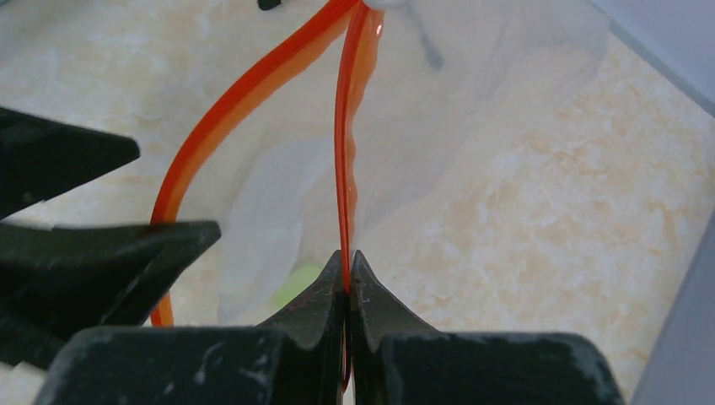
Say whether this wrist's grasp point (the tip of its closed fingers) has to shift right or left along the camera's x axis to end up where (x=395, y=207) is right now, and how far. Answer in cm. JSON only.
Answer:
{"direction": "right", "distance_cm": 4.4}

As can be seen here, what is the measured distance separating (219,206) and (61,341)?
232 mm

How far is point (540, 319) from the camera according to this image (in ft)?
1.406

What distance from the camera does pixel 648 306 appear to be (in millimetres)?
463

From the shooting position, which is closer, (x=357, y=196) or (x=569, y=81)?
(x=357, y=196)

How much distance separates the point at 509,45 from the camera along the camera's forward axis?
16.80 inches

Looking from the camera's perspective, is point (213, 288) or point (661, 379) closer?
point (213, 288)

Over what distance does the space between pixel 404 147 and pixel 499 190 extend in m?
0.124

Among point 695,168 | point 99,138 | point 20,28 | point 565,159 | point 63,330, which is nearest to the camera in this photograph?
point 63,330

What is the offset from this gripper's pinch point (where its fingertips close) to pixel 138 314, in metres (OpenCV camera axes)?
(-0.095, 0.029, 0.013)

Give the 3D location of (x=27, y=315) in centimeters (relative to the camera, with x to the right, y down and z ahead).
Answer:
(-11.2, 3.7, 12.2)

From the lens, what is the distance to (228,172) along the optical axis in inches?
14.08

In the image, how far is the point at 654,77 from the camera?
47.2 cm

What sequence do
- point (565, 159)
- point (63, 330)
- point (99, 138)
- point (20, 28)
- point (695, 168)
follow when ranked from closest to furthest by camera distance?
point (63, 330) < point (99, 138) < point (20, 28) < point (565, 159) < point (695, 168)

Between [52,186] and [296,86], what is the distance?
9.24 inches

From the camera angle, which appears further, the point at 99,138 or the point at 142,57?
the point at 142,57

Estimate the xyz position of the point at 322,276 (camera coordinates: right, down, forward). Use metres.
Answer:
(-0.011, 0.021, 0.110)

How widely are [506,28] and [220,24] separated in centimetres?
32.0

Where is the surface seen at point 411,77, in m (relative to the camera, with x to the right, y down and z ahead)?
(0.058, -0.140, 0.400)

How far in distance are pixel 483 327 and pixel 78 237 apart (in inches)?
15.56

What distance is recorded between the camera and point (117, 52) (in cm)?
33.8

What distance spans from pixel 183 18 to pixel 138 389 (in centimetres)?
40.5

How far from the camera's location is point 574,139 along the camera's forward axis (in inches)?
17.46

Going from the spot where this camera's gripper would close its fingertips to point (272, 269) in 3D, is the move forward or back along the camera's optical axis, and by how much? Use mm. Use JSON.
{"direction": "forward", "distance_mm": 216}

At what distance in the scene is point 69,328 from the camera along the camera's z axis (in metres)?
0.138

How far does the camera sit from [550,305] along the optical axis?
432 millimetres

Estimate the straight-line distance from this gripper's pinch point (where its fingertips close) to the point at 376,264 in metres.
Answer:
0.243
